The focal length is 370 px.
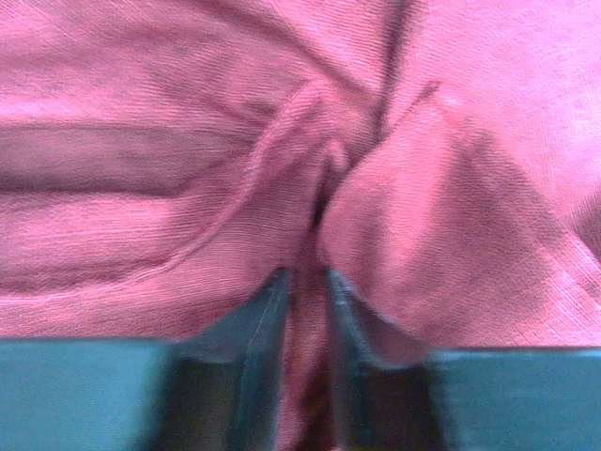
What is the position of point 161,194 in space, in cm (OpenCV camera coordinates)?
(-4.5, -1.2, 11.4)

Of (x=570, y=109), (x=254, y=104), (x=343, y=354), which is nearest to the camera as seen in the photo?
(x=343, y=354)

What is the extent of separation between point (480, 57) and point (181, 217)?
109 mm

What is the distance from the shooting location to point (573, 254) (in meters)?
0.13

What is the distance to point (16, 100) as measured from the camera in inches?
3.80

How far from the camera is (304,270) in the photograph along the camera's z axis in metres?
0.14

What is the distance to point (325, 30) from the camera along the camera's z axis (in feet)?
0.34

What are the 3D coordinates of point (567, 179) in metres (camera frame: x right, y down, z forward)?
(0.103, -0.020, 0.145)

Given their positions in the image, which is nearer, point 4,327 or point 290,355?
point 4,327

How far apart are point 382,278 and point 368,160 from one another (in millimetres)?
45

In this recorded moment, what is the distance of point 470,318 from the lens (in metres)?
0.14

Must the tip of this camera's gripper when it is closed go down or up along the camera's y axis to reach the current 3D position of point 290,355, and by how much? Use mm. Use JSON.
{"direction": "down", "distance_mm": 30}

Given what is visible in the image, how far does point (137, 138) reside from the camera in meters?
0.11

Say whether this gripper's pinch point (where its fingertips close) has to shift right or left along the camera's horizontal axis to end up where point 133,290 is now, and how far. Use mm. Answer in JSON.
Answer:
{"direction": "left", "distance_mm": 57}

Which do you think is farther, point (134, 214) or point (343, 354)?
point (134, 214)

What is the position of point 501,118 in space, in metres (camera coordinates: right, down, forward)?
(0.068, -0.039, 0.128)

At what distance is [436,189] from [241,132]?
2.82 inches

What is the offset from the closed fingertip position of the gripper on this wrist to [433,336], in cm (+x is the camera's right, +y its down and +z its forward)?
(5.2, 2.5, 0.1)

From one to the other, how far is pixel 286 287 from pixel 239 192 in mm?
37

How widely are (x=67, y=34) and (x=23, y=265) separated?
66 millimetres

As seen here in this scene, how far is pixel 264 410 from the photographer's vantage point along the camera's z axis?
7.3cm

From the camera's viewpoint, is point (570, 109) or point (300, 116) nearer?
point (300, 116)

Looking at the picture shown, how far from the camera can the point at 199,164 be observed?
0.12 metres

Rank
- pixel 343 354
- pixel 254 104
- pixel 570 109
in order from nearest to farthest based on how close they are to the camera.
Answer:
1. pixel 343 354
2. pixel 254 104
3. pixel 570 109

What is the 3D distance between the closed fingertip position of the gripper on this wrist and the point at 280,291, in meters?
0.03

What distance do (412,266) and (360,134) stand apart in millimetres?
53

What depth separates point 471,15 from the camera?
0.11 metres
